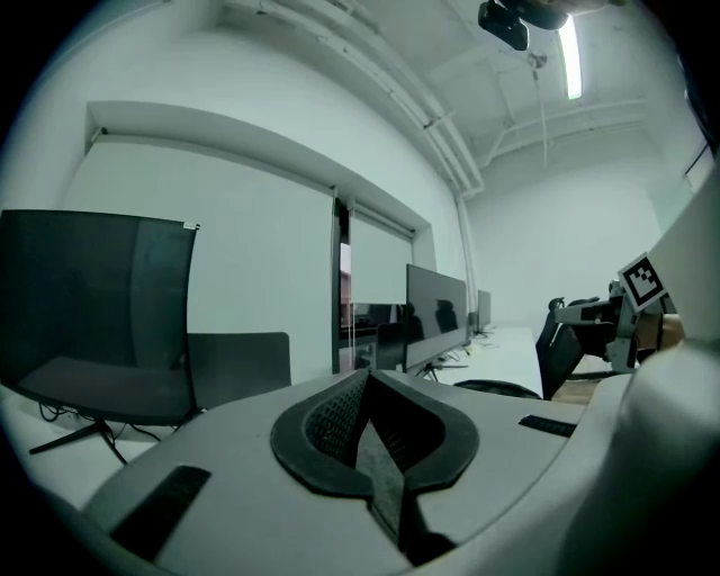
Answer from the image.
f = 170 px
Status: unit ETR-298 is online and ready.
Say which is nearer to the lens: the point at (330, 244) or the point at (488, 149). Answer: point at (330, 244)
So how far is the point at (284, 225) from the spot at (495, 388) in cm? Just the number. Answer: 91
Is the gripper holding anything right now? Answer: No, the gripper doesn't appear to be holding any object.
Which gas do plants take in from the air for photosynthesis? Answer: Plants take in carbon dioxide for photosynthesis.
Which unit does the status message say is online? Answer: The status message says unit ETR-298 is online.
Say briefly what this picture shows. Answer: A wide-angle view from a gripper shows a white office with computer monitors on desks beside windows with lowered blinds.
Could you check which is nearer to the camera, the point at (284, 225) or the spot at (495, 388)? Answer: spot at (495, 388)
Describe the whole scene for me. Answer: This is a fisheye view of a white-walled office, with the gripper's dark fingers at the bottom centre. Dark computer monitors stand on white desks along a wall with pale window blinds. Pipes and a bright light run across the ceiling, and a black-and-white square marker is visible on the right.
